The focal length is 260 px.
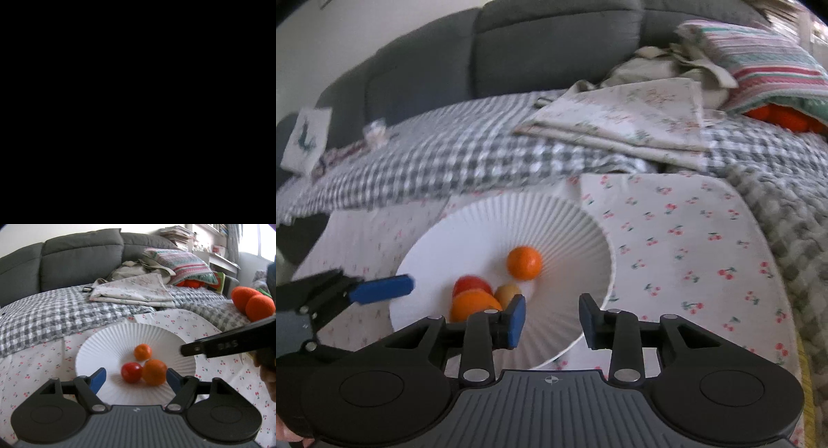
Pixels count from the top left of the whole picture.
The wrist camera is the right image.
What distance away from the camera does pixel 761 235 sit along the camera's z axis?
20.0 centimetres

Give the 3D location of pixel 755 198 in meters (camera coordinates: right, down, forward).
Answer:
(0.234, -0.047, 0.228)

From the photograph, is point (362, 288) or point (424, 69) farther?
point (424, 69)

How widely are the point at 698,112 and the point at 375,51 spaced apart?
148.9 cm

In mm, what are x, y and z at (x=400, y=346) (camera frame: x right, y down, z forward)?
(-49, 35, 67)

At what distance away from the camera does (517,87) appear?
0.729 metres

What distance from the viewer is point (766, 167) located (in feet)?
0.959

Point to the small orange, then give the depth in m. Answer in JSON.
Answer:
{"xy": [525, 263], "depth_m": 0.234}

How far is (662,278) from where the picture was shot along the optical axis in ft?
0.732

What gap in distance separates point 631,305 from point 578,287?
0.165 feet

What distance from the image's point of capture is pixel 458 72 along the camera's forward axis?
751 millimetres

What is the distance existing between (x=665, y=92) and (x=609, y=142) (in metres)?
0.184

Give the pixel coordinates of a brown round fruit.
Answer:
[508, 292]

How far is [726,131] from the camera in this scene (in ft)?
1.098

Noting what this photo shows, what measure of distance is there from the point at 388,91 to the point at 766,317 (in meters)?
1.306

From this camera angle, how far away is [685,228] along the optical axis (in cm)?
25.2

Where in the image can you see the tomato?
[469,284]

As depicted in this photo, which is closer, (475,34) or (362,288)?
(362,288)

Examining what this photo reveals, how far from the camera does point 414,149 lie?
1.464ft

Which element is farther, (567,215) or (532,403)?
(567,215)
